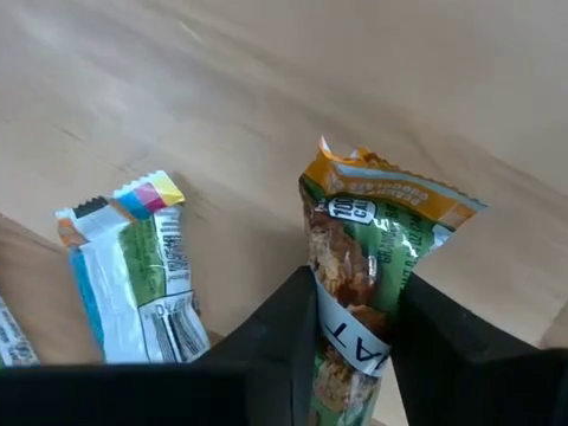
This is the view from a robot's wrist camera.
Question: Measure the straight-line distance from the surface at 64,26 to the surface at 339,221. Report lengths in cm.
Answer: About 10.5 cm, straight-line.

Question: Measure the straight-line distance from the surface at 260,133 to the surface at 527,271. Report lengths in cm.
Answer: About 8.7 cm, straight-line.

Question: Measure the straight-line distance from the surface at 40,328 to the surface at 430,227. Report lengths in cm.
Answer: About 13.3 cm, straight-line.

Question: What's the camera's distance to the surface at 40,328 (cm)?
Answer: 13.7 cm or so.

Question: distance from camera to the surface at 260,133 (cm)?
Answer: Roughly 11.4 cm from the viewpoint.

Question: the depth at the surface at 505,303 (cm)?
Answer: 10.7 cm, roughly.

